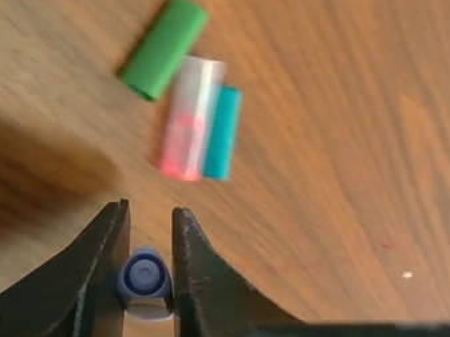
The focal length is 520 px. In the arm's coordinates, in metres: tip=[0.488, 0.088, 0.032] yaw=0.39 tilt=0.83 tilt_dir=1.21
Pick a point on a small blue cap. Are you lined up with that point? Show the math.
Small blue cap: pixel (144, 277)
Spot straight below the gripper: (115, 197)
Offset right in the picture ≈ -0.018 m (measured in the arm's xy plane; from this camera angle, the point appears right of the landing spot)
Offset up in the picture ≈ -0.002 m
Picture right, in the arm's axes = (cos(yaw), sin(yaw)) = (cos(0.39), sin(0.39)) = (0.925, 0.380)
Picture up, in the arm's axes = (-sin(yaw), cos(yaw)) = (-0.380, 0.925)
Move = offset right · picture right + offset up · picture up = -0.018 · (0.925, 0.380) + (-0.002) · (-0.380, 0.925) = (-0.016, -0.009) m
Target = tip + move = (0.488, 0.088) + (-0.016, -0.009) = (0.472, 0.079) m
Distance to move = √((-0.016)² + (-0.009)²) = 0.018 m
Lined up (within 0.02 m)? 0.018 < 0.02, so yes
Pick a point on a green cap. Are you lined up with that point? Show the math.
Green cap: pixel (164, 49)
Spot straight below the gripper: (115, 197)
Offset right in the picture ≈ 0.010 m
Offset up in the picture ≈ 0.046 m
Picture right, in the arm's axes = (cos(yaw), sin(yaw)) = (cos(0.39), sin(0.39)) = (0.925, 0.380)
Picture up, in the arm's axes = (-sin(yaw), cos(yaw)) = (-0.380, 0.925)
Move = offset right · picture right + offset up · picture up = 0.010 · (0.925, 0.380) + 0.046 · (-0.380, 0.925) = (-0.008, 0.046) m
Target = tip + move = (0.488, 0.088) + (-0.008, 0.046) = (0.480, 0.134) m
Distance to move = √((-0.008)² + 0.046²) = 0.047 m
Lined up (within 0.02 m)? 0.047 ≥ 0.02, so no
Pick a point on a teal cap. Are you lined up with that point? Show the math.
Teal cap: pixel (222, 133)
Spot straight below the gripper: (115, 197)
Offset right in the picture ≈ 0.034 m
Offset up in the picture ≈ 0.017 m
Picture right, in the arm's axes = (cos(yaw), sin(yaw)) = (cos(0.39), sin(0.39)) = (0.925, 0.380)
Picture up, in the arm's axes = (-sin(yaw), cos(yaw)) = (-0.380, 0.925)
Move = offset right · picture right + offset up · picture up = 0.034 · (0.925, 0.380) + 0.017 · (-0.380, 0.925) = (0.025, 0.029) m
Target = tip + move = (0.488, 0.088) + (0.025, 0.029) = (0.513, 0.117) m
Distance to move = √(0.025² + 0.029²) = 0.038 m
Lined up (within 0.02 m)? 0.038 ≥ 0.02, so no
